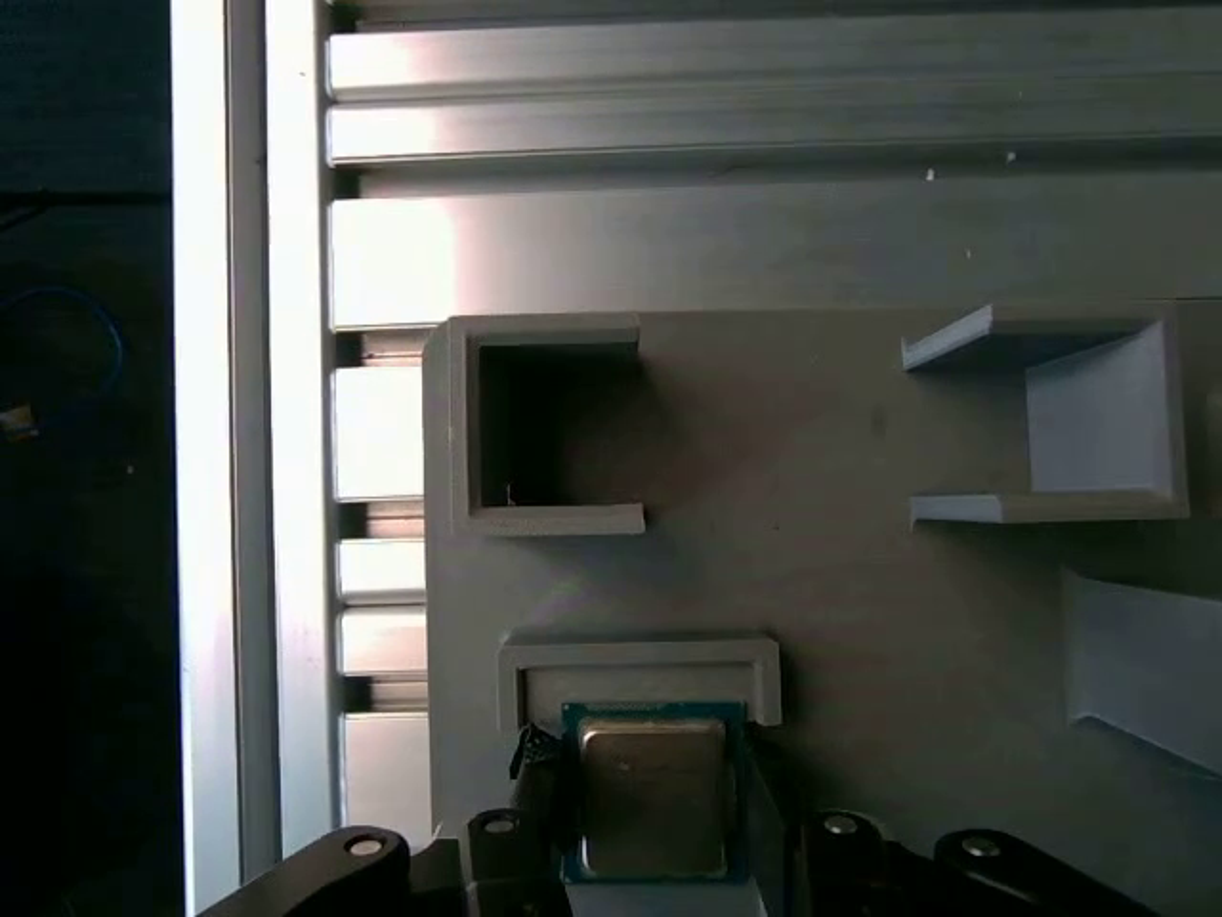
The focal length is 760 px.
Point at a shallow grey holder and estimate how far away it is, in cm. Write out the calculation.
Position in the image: (1104, 411)
Endpoints: (1040, 308), (1047, 520)
Size in the image = √((1047 − 1040)² + (520 − 308)²) = 212 px
Physical size ≈ 3.7 cm
Distance = focal length × physical size ÷ size in the image = 760 × 3.7 ÷ 212 = 13.3 cm
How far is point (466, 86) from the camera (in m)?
0.179
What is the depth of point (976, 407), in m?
0.168
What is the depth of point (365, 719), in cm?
17.3
